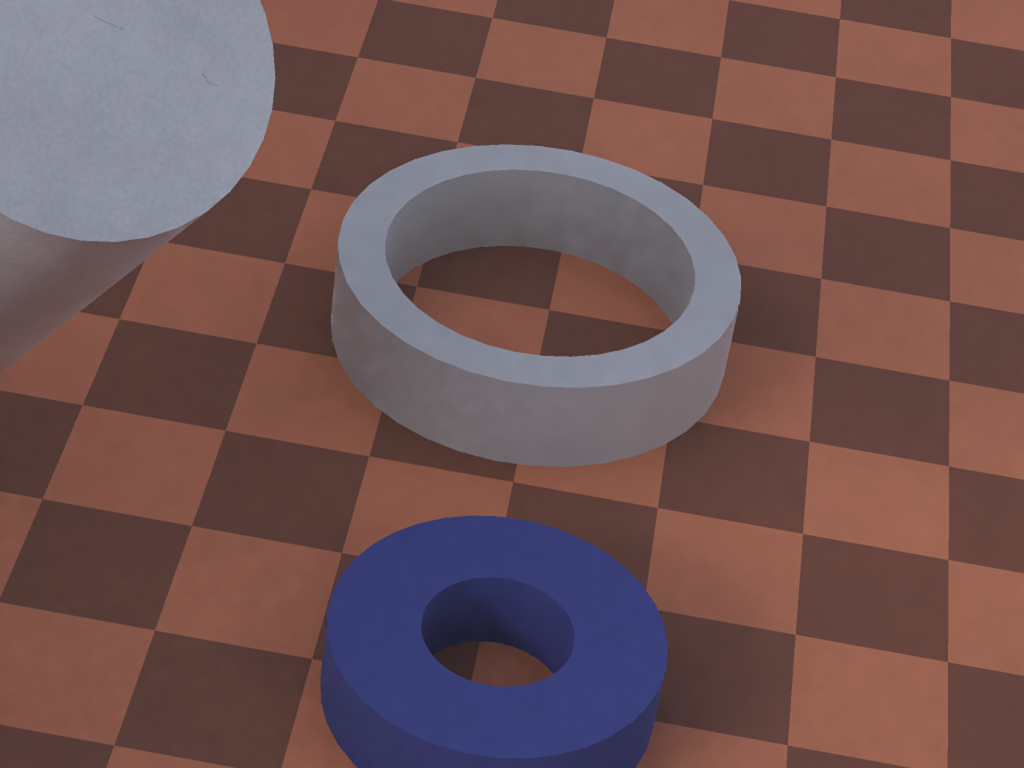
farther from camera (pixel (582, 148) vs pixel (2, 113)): Pixel (582, 148).
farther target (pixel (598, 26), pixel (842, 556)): Pixel (598, 26).
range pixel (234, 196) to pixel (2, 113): 255 millimetres.
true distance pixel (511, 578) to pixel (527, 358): 69 millimetres.
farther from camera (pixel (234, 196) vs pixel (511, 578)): Pixel (234, 196).
